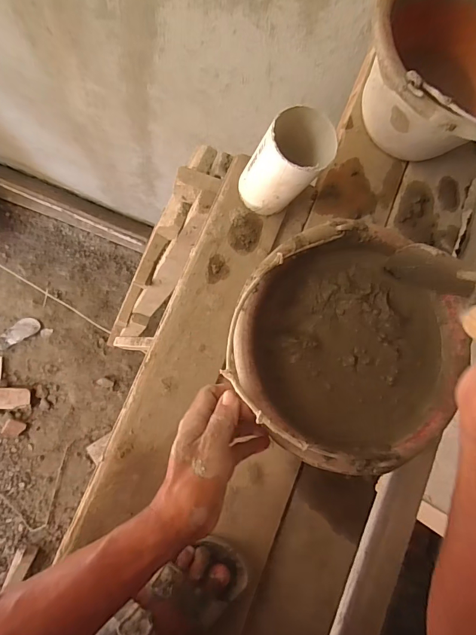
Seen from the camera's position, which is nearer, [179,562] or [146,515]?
[146,515]

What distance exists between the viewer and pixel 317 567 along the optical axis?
515 mm

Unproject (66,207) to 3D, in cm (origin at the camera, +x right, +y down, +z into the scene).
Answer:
(-110.7, -71.0, 248.3)

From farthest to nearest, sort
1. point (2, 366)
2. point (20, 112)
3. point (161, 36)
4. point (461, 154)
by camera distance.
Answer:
point (2, 366), point (20, 112), point (161, 36), point (461, 154)

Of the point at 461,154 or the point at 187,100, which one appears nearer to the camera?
the point at 461,154

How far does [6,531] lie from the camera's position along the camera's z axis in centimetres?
225.4

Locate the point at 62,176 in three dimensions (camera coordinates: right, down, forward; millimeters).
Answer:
(-1071, -860, 2354)

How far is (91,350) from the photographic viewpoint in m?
2.414

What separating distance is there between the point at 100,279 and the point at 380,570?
7.604 feet

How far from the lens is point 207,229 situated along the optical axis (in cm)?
52.9

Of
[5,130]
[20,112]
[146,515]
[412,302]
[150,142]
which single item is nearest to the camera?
[146,515]

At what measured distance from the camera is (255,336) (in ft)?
1.400

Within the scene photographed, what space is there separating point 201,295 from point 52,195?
2.402m

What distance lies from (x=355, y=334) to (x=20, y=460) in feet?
8.311

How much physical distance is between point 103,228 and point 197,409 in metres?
2.388

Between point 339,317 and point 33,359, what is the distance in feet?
7.963

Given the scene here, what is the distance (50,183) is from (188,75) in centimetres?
181.0

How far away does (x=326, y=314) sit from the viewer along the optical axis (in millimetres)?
417

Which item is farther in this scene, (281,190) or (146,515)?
(281,190)

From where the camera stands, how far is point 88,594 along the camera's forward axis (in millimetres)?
278

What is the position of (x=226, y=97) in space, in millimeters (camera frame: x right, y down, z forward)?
(-33, -620, 1085)

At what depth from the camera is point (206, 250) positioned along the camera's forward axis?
525mm

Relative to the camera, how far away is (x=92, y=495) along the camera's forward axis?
18.53 inches
